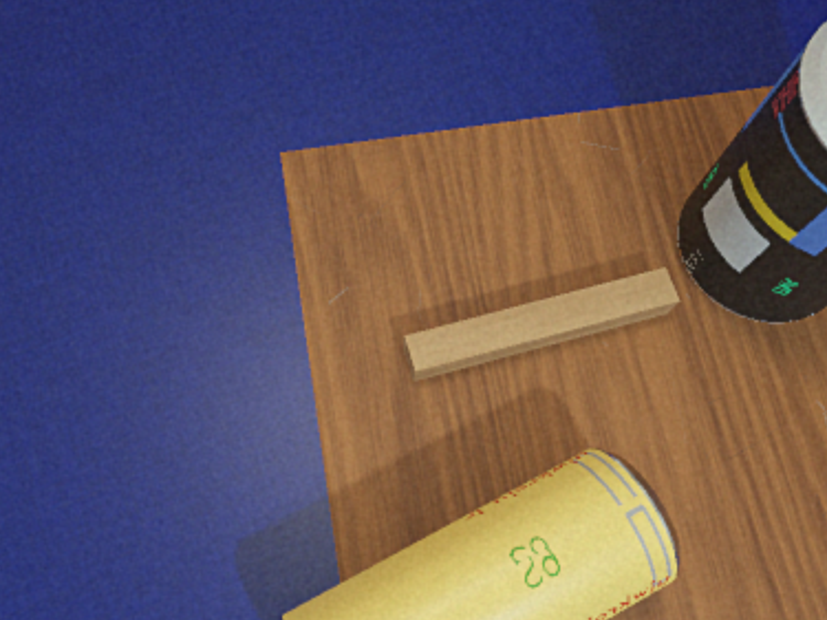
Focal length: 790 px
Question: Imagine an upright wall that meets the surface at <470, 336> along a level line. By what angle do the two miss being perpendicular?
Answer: 0 degrees

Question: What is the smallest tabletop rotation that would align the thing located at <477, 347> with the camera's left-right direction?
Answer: 17 degrees

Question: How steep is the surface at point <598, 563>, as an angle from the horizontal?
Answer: 17 degrees

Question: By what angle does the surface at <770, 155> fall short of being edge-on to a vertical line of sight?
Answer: 0 degrees

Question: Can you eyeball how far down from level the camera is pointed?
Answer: 68 degrees

